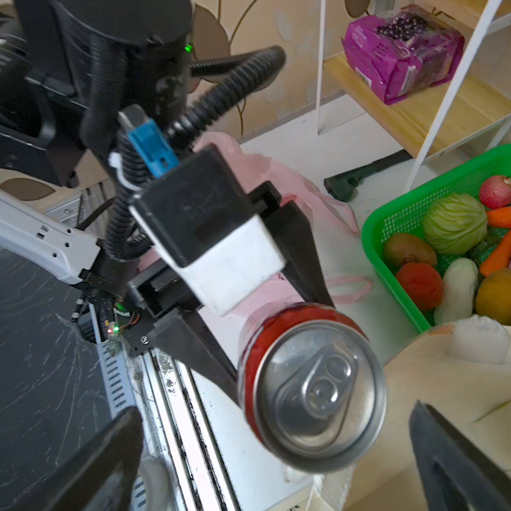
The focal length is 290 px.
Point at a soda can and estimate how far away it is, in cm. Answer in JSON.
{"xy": [312, 387], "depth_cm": 11.5}
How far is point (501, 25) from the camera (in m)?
0.301
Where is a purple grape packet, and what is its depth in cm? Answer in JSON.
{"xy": [403, 48], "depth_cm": 47.0}
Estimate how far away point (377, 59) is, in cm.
46.6
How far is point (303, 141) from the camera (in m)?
0.710
